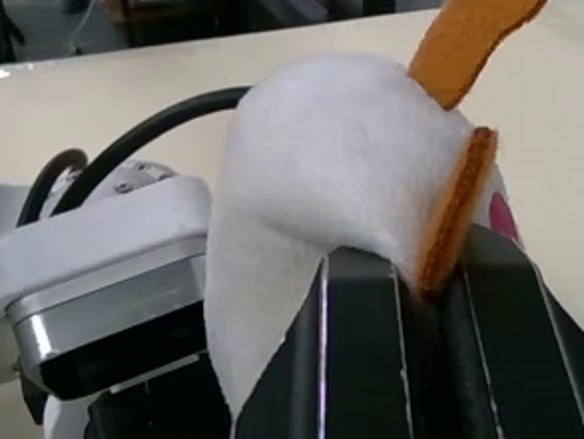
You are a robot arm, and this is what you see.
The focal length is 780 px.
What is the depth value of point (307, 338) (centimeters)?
It's about 6.9 centimeters away.
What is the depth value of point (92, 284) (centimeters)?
It's about 16.3 centimeters away.
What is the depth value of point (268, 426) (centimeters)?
It's about 6.4 centimeters away.
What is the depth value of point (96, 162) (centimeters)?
It's about 21.9 centimeters away.
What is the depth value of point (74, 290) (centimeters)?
It's about 16.3 centimeters away.
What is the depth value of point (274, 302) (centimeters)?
It's about 10.3 centimeters away.
